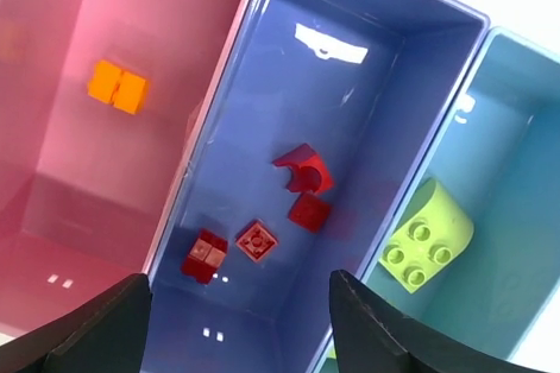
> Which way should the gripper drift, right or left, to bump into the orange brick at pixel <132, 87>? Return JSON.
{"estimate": "left"}
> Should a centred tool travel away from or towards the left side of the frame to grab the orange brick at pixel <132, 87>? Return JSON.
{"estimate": "towards"}
